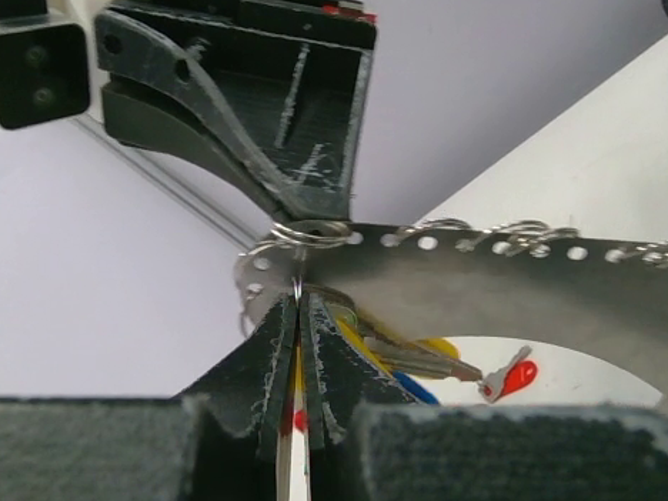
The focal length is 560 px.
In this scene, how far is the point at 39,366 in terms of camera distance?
701 mm

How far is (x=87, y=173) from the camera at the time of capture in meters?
0.878

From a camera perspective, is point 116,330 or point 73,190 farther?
point 73,190

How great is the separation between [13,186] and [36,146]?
0.286 feet

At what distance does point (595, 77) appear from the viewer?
25.95 inches

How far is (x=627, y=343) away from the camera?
0.578 feet

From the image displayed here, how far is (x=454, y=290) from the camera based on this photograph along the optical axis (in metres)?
0.162

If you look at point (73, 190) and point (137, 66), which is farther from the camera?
point (73, 190)

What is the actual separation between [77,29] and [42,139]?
2.424 ft

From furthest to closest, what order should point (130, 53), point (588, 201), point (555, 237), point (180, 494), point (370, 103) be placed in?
point (370, 103) > point (588, 201) > point (130, 53) > point (555, 237) > point (180, 494)

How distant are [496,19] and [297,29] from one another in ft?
1.743

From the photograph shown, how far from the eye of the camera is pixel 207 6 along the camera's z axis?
0.208 meters

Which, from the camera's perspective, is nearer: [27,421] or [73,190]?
[27,421]

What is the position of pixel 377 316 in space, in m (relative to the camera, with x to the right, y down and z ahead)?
(0.012, 0.019, 0.164)

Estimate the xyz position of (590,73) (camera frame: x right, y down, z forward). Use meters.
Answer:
(0.297, -0.206, 0.658)

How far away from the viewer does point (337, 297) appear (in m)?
0.156

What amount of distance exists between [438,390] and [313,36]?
1.231ft

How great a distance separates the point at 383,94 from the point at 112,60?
23.25 inches

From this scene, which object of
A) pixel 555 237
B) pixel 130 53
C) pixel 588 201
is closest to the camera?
pixel 555 237

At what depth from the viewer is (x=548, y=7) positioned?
628 millimetres

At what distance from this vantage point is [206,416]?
0.119 ft

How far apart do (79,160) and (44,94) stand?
28.67 inches

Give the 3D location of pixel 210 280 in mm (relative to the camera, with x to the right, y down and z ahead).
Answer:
(-206, 50, 921)
